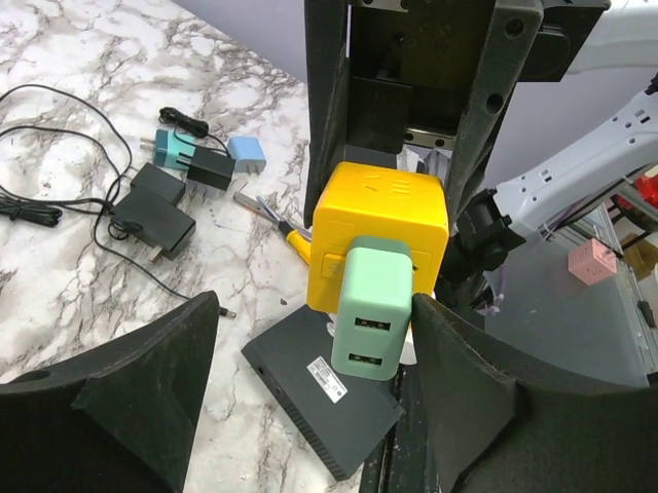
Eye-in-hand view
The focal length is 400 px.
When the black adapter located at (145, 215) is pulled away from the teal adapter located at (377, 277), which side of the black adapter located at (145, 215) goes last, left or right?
right
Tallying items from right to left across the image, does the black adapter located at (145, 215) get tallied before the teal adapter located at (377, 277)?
no
